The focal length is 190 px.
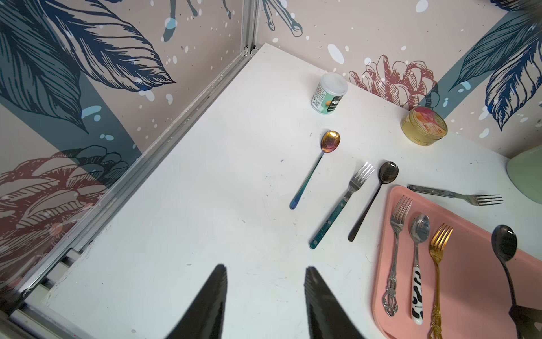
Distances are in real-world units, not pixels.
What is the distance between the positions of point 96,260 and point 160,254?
0.085 meters

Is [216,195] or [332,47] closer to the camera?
[216,195]

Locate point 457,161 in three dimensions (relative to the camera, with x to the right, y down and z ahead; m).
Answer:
(0.507, -0.011, 0.506)

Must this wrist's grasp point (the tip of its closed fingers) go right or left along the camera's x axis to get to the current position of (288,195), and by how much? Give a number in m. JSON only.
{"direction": "right", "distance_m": 0.040}

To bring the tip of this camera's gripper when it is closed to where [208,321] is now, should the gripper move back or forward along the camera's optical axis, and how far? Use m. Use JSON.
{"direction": "back", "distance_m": 0.029}

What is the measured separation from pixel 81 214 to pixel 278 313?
1.214 feet

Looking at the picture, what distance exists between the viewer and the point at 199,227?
320 mm

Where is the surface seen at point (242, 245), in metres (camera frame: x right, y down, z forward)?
(-0.042, 0.124, 0.319)

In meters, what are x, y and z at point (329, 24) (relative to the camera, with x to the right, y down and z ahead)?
(0.169, -0.362, 0.519)

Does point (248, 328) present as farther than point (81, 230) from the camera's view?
No

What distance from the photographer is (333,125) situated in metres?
0.487

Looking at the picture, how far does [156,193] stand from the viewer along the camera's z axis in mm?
333

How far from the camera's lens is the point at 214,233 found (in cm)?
31.9

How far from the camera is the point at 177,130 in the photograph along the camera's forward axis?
45.7 cm

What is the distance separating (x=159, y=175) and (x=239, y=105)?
9.10 inches

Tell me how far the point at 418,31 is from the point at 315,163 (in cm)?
40.4

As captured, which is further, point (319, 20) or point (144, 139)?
point (319, 20)

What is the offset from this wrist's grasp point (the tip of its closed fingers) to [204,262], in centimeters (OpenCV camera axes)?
(-10.0, 9.1, 20.2)

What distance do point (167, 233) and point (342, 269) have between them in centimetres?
29.9

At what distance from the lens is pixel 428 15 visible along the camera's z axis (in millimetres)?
438

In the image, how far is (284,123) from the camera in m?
0.462

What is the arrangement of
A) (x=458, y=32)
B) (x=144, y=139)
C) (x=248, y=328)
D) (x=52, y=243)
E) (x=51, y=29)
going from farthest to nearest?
(x=458, y=32) > (x=144, y=139) > (x=52, y=243) > (x=248, y=328) > (x=51, y=29)

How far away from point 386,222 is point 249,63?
0.506 m

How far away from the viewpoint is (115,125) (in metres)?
0.325

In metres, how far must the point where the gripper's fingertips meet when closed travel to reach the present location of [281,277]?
0.242

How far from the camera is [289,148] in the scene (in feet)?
1.410

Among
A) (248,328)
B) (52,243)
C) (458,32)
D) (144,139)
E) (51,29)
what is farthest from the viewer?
(458,32)
